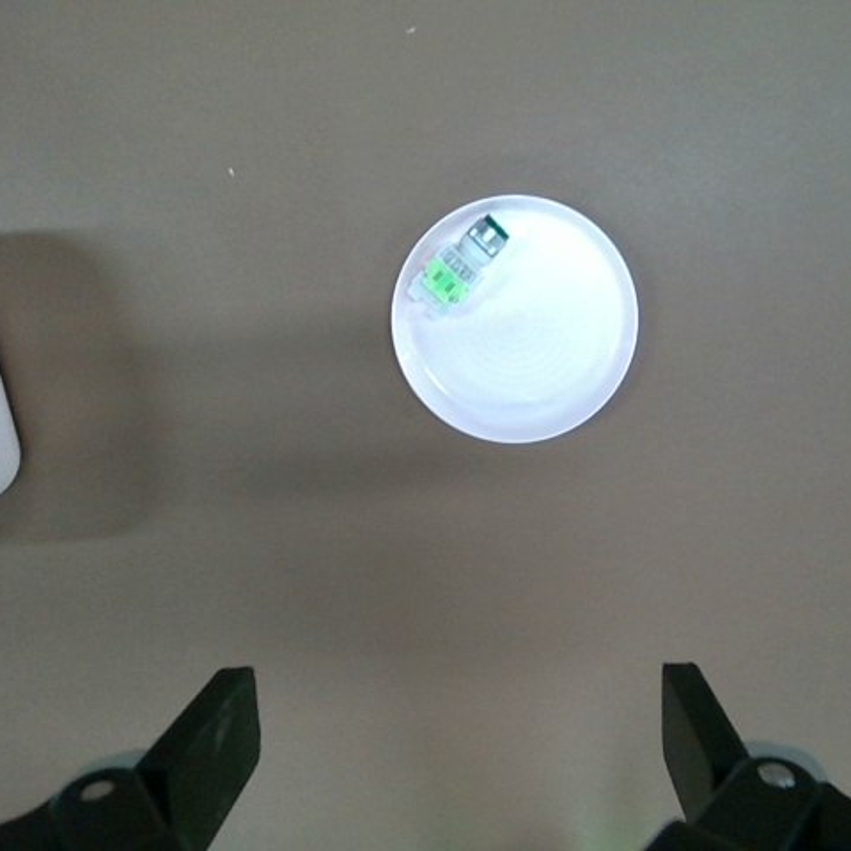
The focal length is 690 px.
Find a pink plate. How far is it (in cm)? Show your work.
Position in the image: (516, 320)
Edge pixels: (390, 320), (639, 320)
Size in pixels = 639 − 390 = 249 px
True size ≈ 18.6 cm
Depth = focal length × true size / size in pixels = 690 × 18.6 / 249 = 51.5 cm
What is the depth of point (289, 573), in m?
0.592
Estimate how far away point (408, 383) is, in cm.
54.6
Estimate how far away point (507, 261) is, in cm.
51.7
